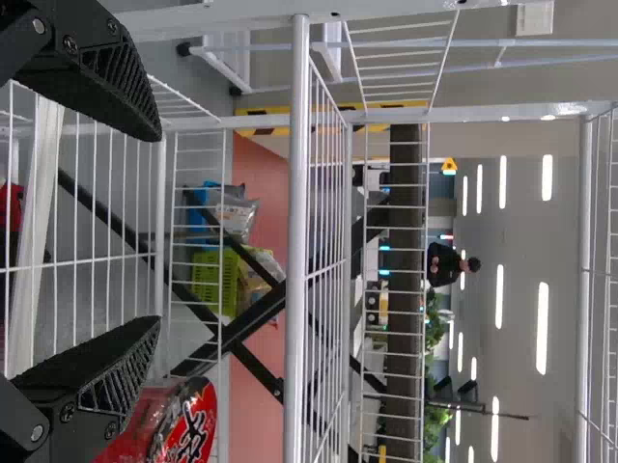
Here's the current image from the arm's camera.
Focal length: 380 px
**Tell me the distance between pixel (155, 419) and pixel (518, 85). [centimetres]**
149.8 cm

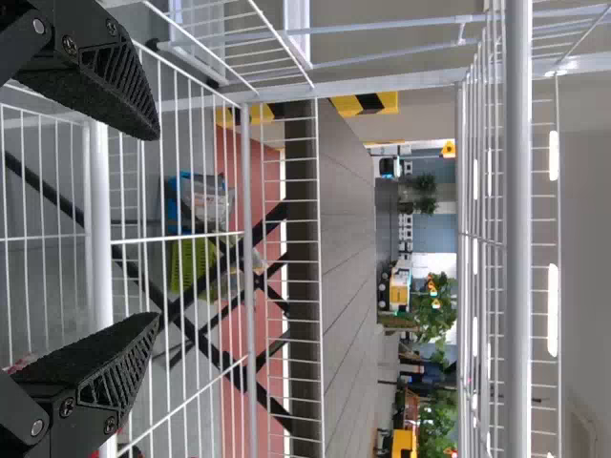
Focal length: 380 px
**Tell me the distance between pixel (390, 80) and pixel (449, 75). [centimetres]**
6.6 cm

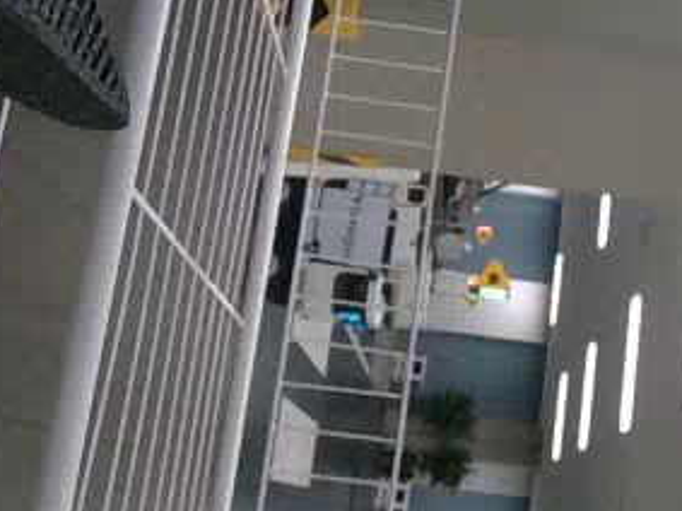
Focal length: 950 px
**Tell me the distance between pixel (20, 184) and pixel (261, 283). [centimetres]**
19.8 cm

